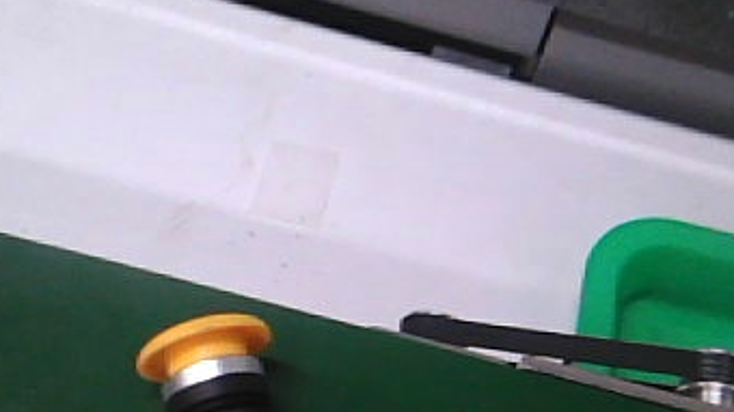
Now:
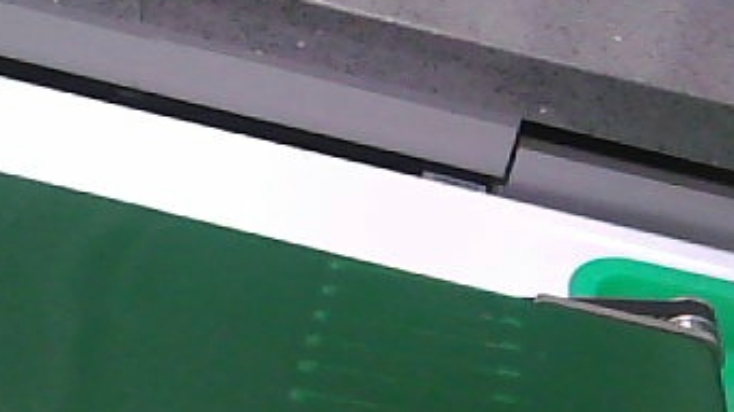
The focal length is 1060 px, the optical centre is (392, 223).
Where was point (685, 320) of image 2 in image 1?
[714, 389]
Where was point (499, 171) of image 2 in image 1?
[529, 51]
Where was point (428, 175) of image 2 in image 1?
[439, 53]
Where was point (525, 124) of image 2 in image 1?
[560, 12]
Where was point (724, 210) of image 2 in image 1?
out of view
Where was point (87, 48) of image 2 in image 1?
out of view
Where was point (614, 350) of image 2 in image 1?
out of view
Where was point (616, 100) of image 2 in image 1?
out of view
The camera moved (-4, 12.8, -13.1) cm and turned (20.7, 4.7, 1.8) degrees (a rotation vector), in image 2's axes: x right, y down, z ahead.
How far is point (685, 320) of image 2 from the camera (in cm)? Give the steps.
Match in image 1: (714, 389)
Lens distortion: small
With the camera's turn undone = (714, 389) rotated by (-20.7, -4.7, -1.8) degrees = (668, 805)
Parallax in y = 805 - 320 = 485 px
Pixels from centre = 805 - 223 = 582 px
Depth = (focal length · move down - pixels from centre · move ahead) / parallax = (1060 · 12.8 - 582 · (-13.1)) / 485 = (13568 - (-7624.2)) / 485 = 21192.2 / 485 = 43.7 cm
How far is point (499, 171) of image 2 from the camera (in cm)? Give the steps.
Match in image 1: (529, 51)
Lens distortion: small
With the camera's turn undone = (529, 51) rotated by (-20.7, -4.7, -1.8) degrees = (442, 435)
Parallax in y = 435 - 171 = 264 px
Pixels from centre = 435 - 223 = 212 px
Depth = (focal length · move down - pixels from centre · move ahead) / parallax = (1060 · 12.8 - 212 · (-13.1)) / 264 = (13568 - (-2777.2)) / 264 = 16345.2 / 264 = 61.9 cm
